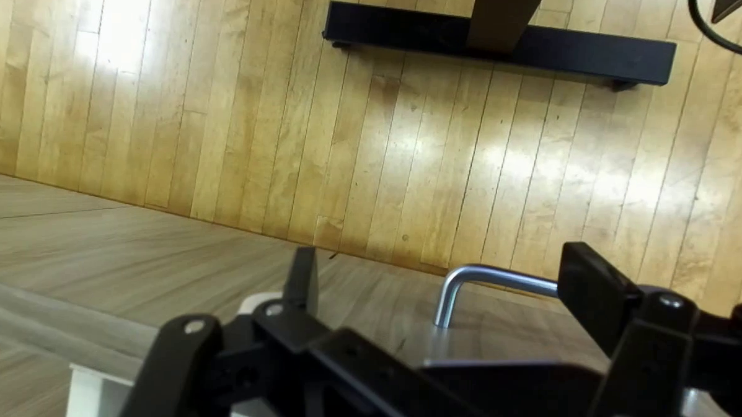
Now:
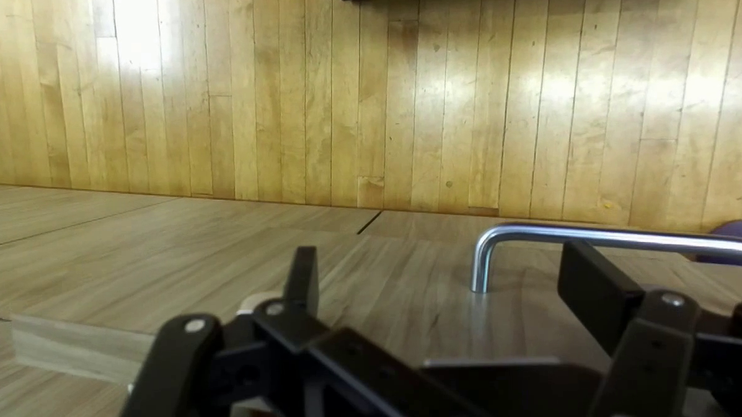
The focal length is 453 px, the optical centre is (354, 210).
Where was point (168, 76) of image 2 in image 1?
[145, 83]
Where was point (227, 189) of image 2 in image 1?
[183, 205]
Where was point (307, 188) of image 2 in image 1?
[266, 218]
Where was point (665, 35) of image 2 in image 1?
[616, 136]
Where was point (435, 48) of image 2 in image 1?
[412, 107]
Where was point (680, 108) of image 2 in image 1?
[622, 204]
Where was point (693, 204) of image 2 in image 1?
hidden
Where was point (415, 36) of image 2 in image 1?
[395, 93]
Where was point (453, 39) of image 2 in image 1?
[430, 103]
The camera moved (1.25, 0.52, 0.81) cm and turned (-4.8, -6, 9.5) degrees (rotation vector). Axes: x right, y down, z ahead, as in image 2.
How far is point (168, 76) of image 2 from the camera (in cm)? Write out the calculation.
In image 1: (145, 83)
Lens distortion: small
Without the rotation = (145, 83) rotated by (4.8, 6, -9.5) degrees = (175, 80)
Shift in x = 175 - 168 = 7 px, too small to triangulate
Depth by eye ≈ 102.9 cm
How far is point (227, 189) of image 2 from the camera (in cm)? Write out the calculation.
In image 1: (183, 205)
Lens distortion: small
Without the rotation = (183, 205) rotated by (4.8, 6, -9.5) degrees = (233, 191)
Shift in x = 233 - 227 = 6 px, too small to triangulate
Depth by eye ≈ 104.0 cm
